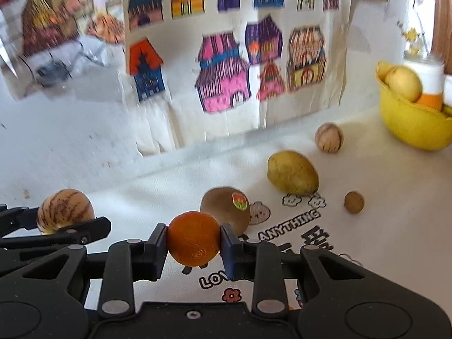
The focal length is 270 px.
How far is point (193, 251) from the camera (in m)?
0.13
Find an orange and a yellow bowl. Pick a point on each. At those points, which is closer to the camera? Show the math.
Orange: pixel (193, 233), depth ≈ 13.3 cm
Yellow bowl: pixel (412, 124), depth ≈ 31.8 cm
Compare the depths: 13.3 < 31.8
Closer: orange
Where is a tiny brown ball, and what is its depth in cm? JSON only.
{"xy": [353, 200], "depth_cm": 28.5}
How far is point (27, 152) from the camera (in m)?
0.33
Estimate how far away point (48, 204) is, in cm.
20.5
